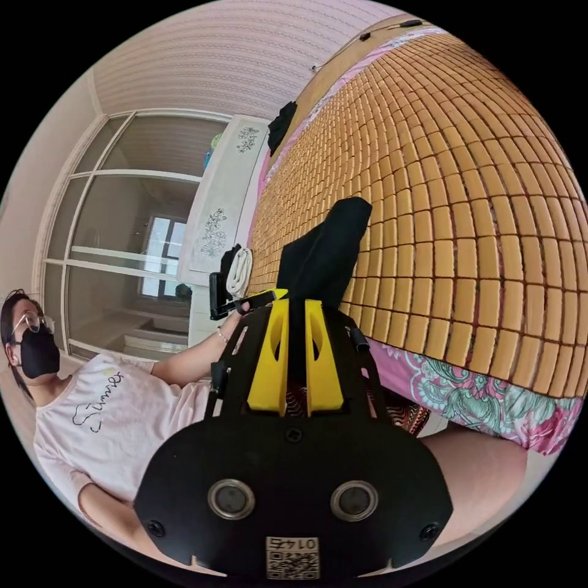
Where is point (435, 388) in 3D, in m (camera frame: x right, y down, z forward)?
(0.140, 0.087, 0.122)

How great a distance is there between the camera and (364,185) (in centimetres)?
22.7

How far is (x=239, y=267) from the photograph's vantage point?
0.86m

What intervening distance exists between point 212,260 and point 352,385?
135.4 cm

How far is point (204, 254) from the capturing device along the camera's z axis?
1177mm

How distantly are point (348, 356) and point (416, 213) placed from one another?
0.18 metres

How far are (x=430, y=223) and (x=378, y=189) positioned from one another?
0.346 feet

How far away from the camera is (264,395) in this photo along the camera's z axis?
0.202 ft

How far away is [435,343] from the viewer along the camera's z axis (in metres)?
0.13

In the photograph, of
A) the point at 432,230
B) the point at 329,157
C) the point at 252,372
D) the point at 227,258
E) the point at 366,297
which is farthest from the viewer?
the point at 227,258

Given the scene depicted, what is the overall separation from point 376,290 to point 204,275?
4.209 feet

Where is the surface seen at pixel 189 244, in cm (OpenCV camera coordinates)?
(-80.2, -42.8, 112.7)

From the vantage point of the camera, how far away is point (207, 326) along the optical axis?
54.06 inches

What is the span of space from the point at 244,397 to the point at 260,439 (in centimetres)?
2.0

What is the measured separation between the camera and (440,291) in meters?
0.13

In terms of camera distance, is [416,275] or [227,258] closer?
[416,275]

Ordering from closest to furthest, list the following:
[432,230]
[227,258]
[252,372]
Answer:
1. [252,372]
2. [432,230]
3. [227,258]

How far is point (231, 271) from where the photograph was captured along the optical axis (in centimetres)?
85.7

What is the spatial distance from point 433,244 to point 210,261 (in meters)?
1.34

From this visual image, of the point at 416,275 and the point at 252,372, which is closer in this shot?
the point at 252,372

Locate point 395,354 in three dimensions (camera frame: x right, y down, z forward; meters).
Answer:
(0.114, 0.061, 0.168)

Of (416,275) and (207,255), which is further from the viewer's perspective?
(207,255)

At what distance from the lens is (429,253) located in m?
0.14
